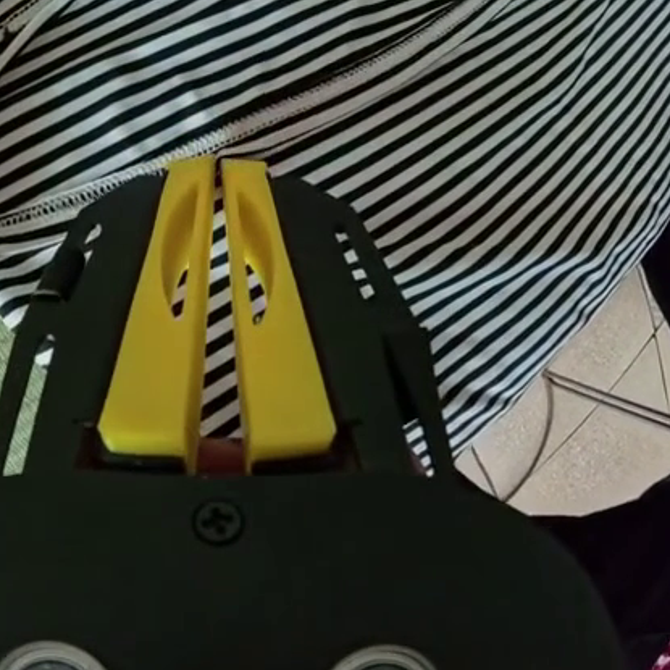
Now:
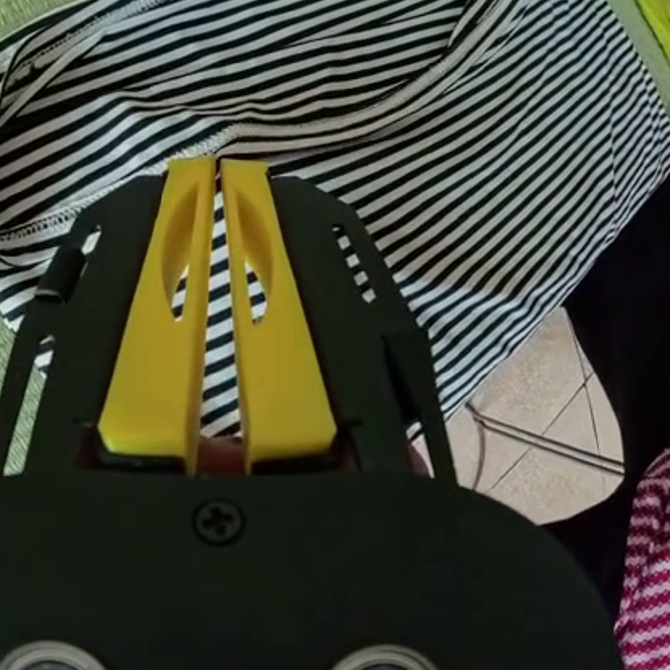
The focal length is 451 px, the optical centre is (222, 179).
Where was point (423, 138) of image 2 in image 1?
[477, 74]
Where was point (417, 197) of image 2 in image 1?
[477, 144]
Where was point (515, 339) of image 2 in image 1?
[593, 305]
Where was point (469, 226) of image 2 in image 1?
[535, 174]
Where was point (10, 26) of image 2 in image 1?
out of view
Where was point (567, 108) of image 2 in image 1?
[636, 32]
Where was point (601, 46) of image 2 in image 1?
out of view
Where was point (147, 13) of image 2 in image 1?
out of view
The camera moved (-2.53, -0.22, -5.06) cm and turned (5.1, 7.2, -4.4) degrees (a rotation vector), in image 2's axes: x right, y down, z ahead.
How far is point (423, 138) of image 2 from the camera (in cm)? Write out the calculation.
Match in image 1: (477, 74)
Lens distortion: too large to triangulate
Estimated depth ≈ 35.8 cm
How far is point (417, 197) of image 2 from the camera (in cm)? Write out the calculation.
Match in image 1: (477, 144)
Lens distortion: too large to triangulate
Estimated depth ≈ 34.3 cm
